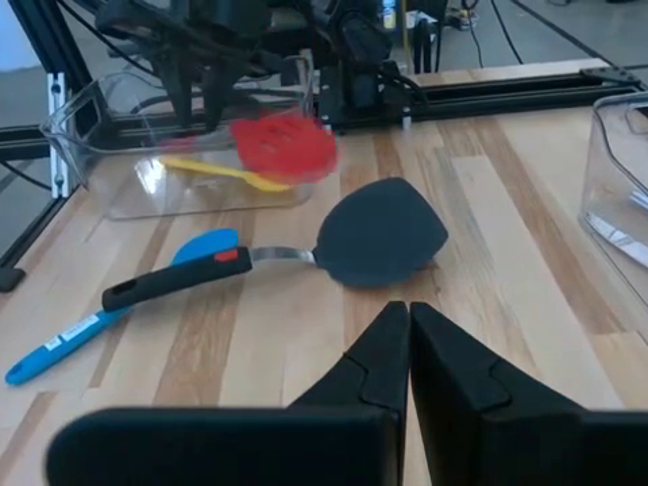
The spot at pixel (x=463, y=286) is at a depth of 13.9 inches.
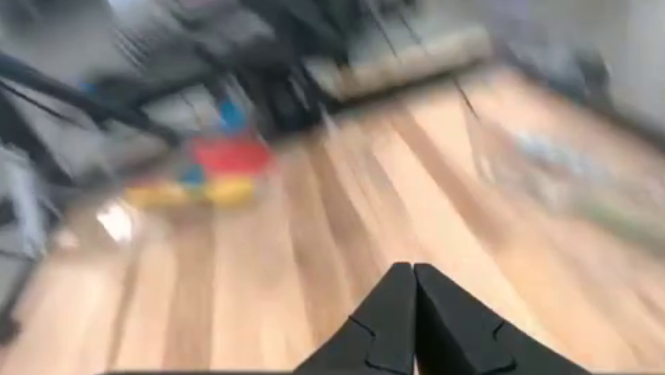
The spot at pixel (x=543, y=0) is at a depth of 137.9 inches.
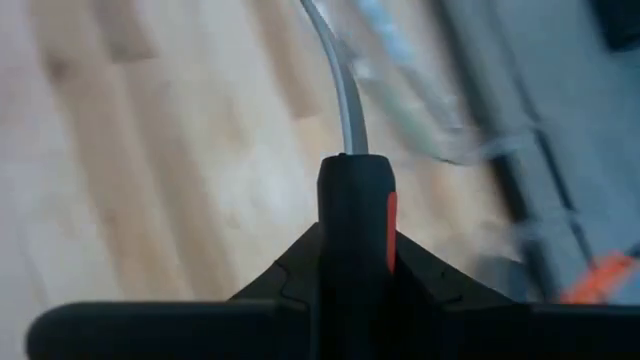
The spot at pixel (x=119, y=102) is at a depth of 10.4 inches.
